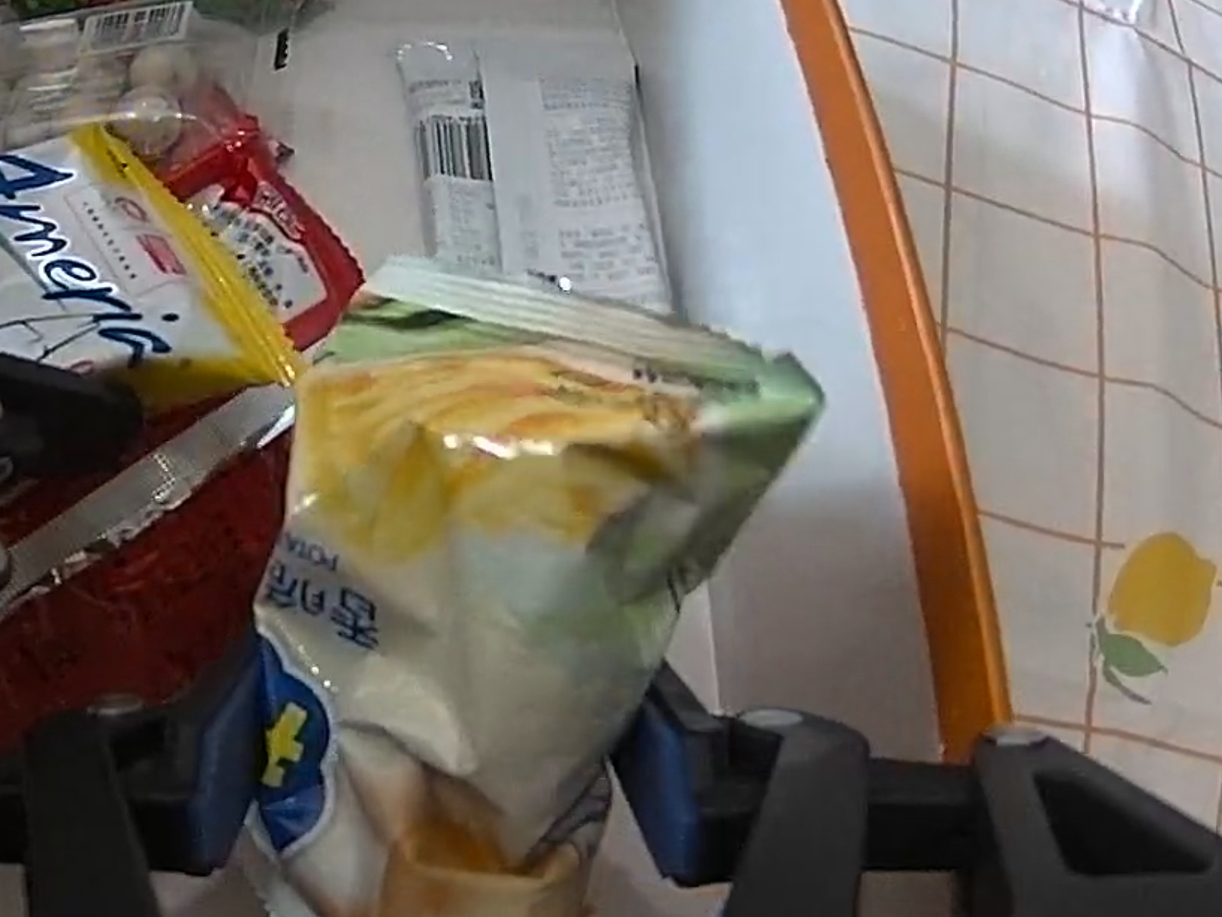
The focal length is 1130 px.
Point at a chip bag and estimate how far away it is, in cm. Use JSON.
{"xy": [516, 473], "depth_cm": 10.6}
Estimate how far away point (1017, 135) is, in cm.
30.3
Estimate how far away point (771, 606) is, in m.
0.198
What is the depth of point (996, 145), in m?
0.300
